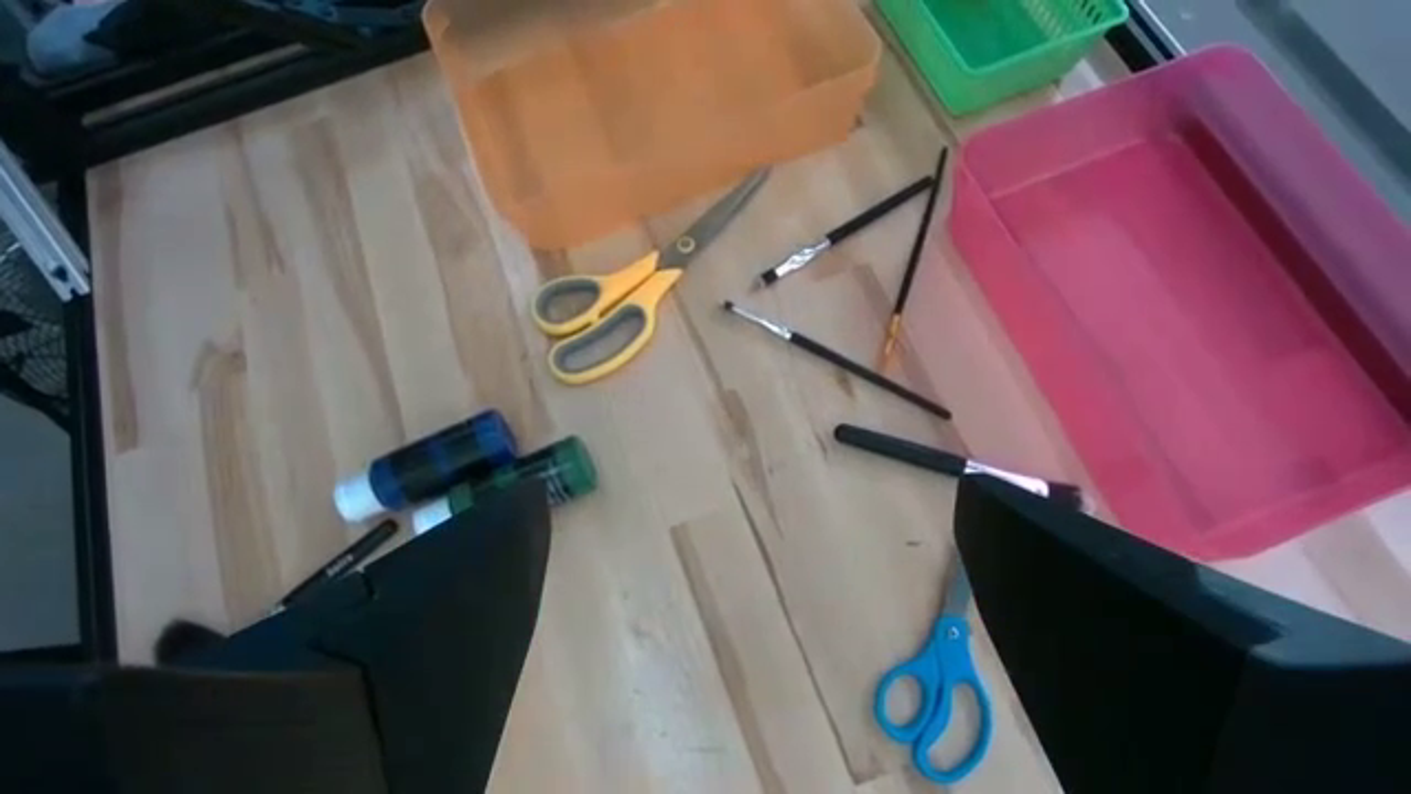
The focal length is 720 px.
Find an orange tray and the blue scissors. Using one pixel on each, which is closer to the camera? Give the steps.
Orange tray: pixel (669, 98), depth ≈ 51.3 cm
Blue scissors: pixel (938, 669), depth ≈ 36.7 cm
Depths: 36.7 < 51.3
Answer: blue scissors
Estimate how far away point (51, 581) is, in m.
0.425
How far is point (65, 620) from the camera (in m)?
0.415
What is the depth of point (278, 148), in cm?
52.6
